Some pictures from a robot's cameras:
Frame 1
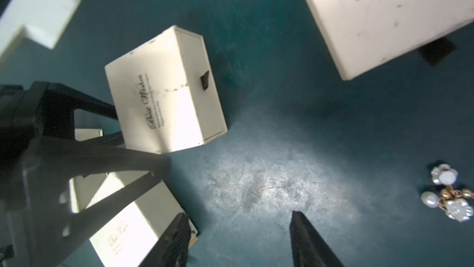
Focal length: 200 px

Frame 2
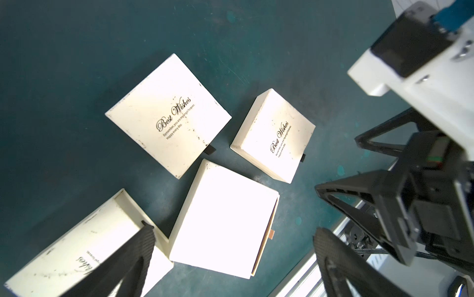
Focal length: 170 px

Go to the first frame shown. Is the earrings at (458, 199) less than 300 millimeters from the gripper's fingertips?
yep
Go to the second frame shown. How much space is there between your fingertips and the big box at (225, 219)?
My estimate: 71 millimeters.
